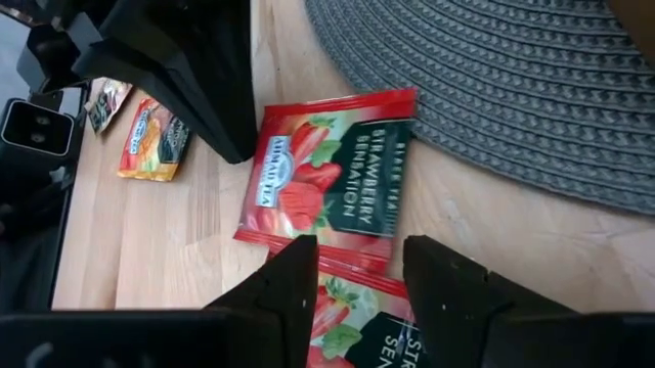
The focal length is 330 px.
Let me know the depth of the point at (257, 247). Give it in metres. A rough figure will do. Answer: roughly 0.15 m
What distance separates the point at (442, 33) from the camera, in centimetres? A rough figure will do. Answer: roughly 12 cm
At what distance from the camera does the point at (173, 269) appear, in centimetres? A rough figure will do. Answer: roughly 17 cm
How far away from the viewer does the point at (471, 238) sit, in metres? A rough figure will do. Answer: roughly 0.10 m
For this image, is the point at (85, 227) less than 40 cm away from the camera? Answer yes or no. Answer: yes
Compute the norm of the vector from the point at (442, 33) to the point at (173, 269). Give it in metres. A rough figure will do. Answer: roughly 0.17 m
